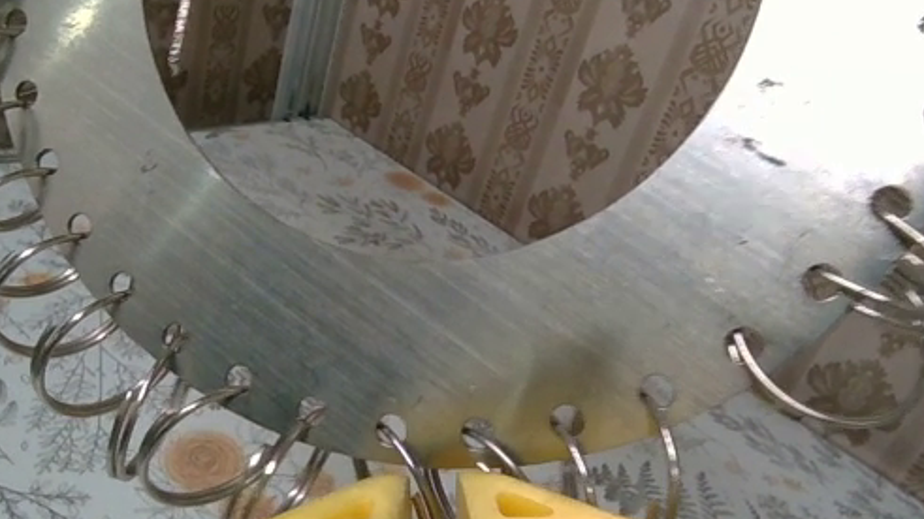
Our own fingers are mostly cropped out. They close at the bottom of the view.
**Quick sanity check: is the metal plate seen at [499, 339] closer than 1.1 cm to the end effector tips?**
No

